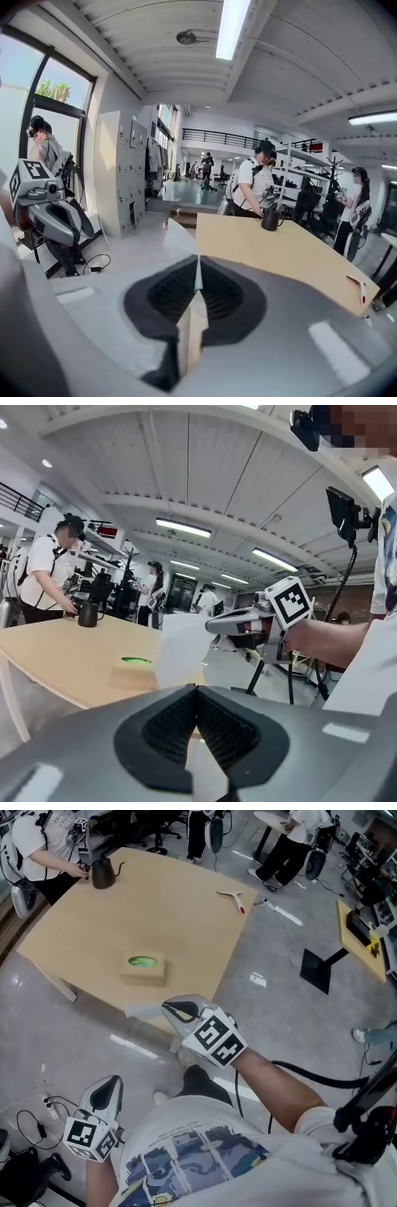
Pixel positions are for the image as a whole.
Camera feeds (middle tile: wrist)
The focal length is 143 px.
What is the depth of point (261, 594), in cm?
26.7
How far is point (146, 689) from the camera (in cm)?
44.9
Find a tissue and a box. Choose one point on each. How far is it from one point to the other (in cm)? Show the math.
Tissue: at (181, 652), depth ≈ 28.0 cm
Box: at (134, 677), depth ≈ 42.5 cm
Gap across the image ≈ 21.2 cm
Depth gap = 42.5 - 28.0 = 14.5 cm
Total distance = sqrt(gap across the image^2 + depth gap^2) = sqrt(21.2^2 + 14.5^2) = 25.7 cm
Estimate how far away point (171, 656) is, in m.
0.275
